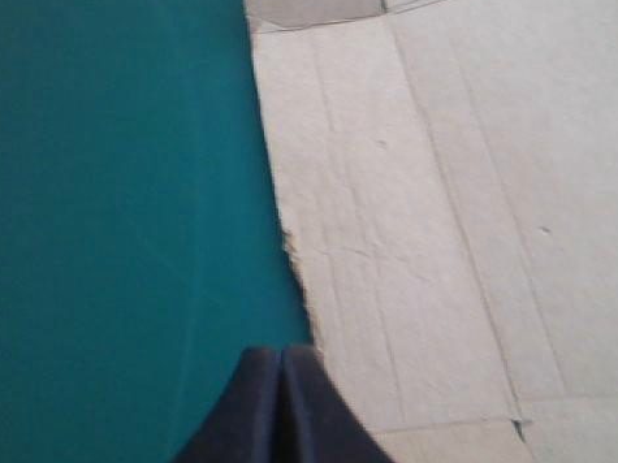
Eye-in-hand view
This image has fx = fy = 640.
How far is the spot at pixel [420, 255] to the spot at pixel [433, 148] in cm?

About 7.1 cm.

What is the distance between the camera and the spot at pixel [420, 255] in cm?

About 36.3 cm.

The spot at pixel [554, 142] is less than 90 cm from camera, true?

Yes.

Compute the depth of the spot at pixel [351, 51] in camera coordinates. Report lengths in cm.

About 43.9 cm.

